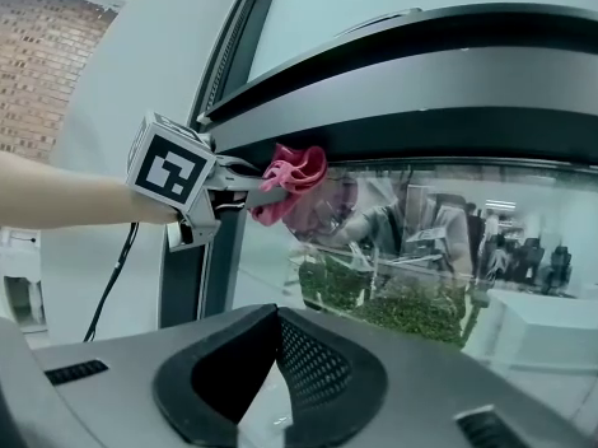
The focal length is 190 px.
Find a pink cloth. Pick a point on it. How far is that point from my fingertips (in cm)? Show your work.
Where the fingertips would meet: at (266, 300), depth ≈ 10.7 cm
Pink cloth: at (297, 171), depth ≈ 22.2 cm
Ahead = object depth - fingertip depth = 22.2 - 10.7 = 11.5 cm
Right of the fingertips ≈ 2.9 cm
Down from the fingertips ≈ -10.0 cm
Total distance = √(ahead² + right² + down²) = √(11.5² + 2.9² + (-10.0)²) = 15.5 cm
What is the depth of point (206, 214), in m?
0.197
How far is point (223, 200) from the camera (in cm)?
21.8
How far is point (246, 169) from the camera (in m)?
0.268
